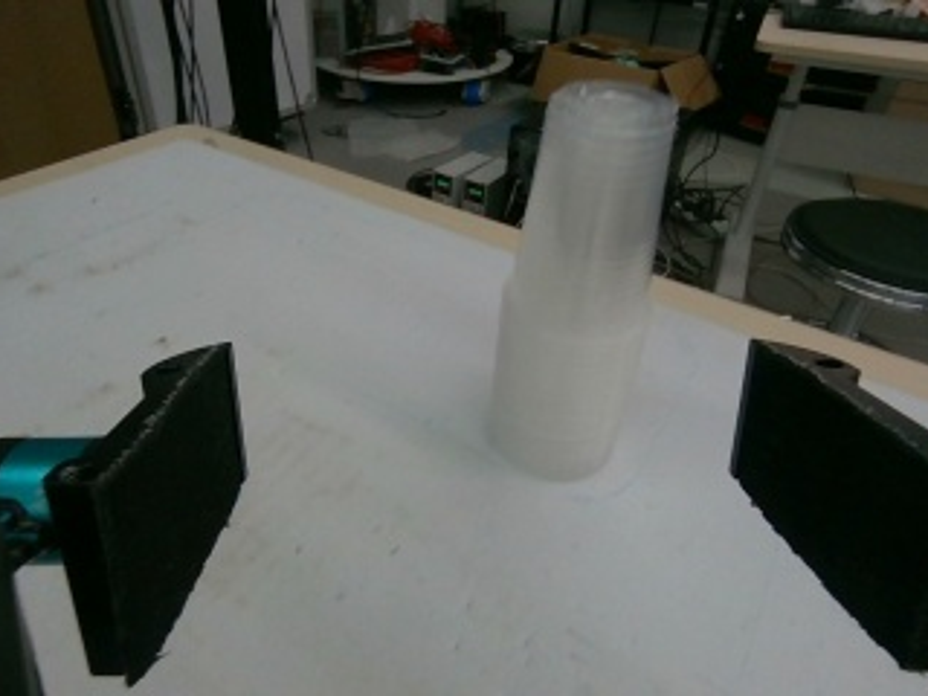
**Question:** Whats the length of the tall column
[A] 18.8cm
[B] 41.0cm
**Answer:** [A] 18.8cm

**Question:** Would the tall column make it through a 3cm-wide passage?
[A] No
[B] Yes
**Answer:** [A] No

